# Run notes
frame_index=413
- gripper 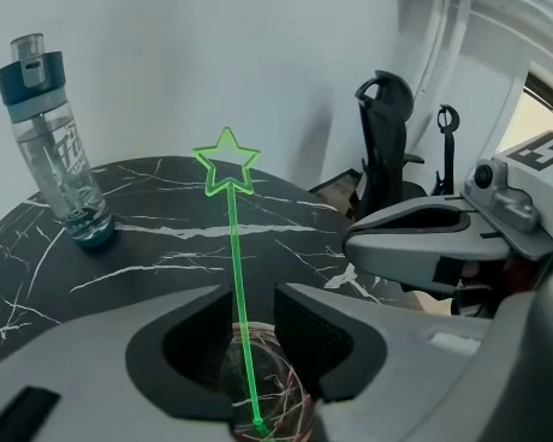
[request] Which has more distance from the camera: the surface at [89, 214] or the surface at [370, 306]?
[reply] When the surface at [370, 306] and the surface at [89, 214] are compared by camera distance, the farther is the surface at [89, 214].
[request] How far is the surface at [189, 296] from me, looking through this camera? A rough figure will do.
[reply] Seen from the camera, the surface at [189, 296] lies at a depth of 9 centimeters.
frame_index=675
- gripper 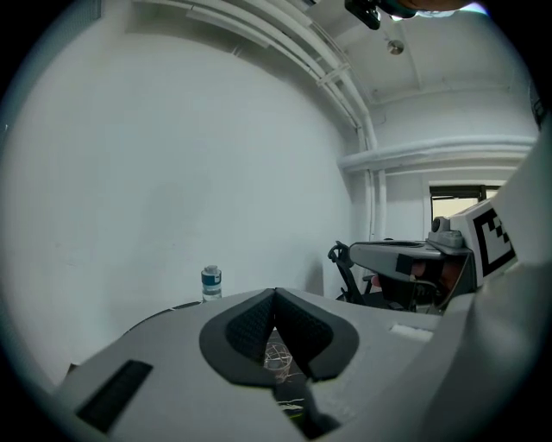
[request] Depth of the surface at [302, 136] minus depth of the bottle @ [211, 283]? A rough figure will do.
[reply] The surface at [302, 136] is more remote from the camera than the bottle @ [211, 283] by 77 centimeters.
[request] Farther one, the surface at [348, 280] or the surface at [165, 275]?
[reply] Between the surface at [348, 280] and the surface at [165, 275], the one lying at greater depth is the surface at [348, 280].
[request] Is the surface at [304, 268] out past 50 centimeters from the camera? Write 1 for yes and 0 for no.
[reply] 1
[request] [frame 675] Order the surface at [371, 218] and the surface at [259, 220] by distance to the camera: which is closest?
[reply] Of the surface at [371, 218] and the surface at [259, 220], the camera is closer to the surface at [259, 220].
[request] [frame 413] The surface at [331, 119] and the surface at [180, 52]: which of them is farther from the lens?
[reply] For the surface at [331, 119] versus the surface at [180, 52], the deeper object is the surface at [331, 119].
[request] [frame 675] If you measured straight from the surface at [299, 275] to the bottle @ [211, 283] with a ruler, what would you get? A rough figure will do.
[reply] As the crow flies, the surface at [299, 275] to the bottle @ [211, 283] is 96 centimeters.
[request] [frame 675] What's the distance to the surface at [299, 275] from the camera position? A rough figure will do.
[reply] The picture puts the surface at [299, 275] at a depth of 118 centimeters.
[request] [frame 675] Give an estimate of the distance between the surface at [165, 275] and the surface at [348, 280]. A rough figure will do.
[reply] The direct distance between the surface at [165, 275] and the surface at [348, 280] works out to 110 centimeters.
